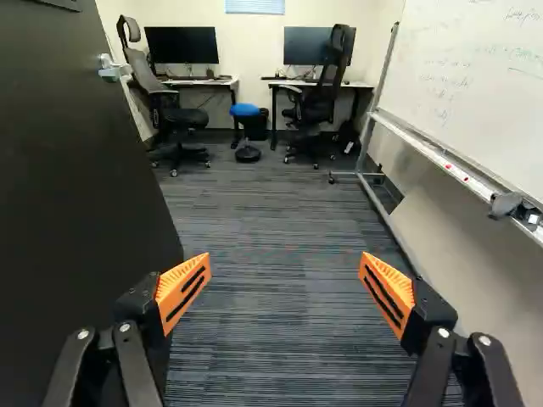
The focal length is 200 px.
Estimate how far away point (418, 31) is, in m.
1.16
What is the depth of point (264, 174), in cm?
222.3
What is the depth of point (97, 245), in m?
0.50
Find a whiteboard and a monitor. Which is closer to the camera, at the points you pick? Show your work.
Whiteboard: pixel (464, 80), depth ≈ 84.5 cm
Monitor: pixel (172, 44), depth ≈ 236.7 cm
Depths: 84.5 < 236.7
Closer to the camera: whiteboard
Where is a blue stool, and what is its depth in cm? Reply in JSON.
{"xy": [248, 114], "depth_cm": 209.4}
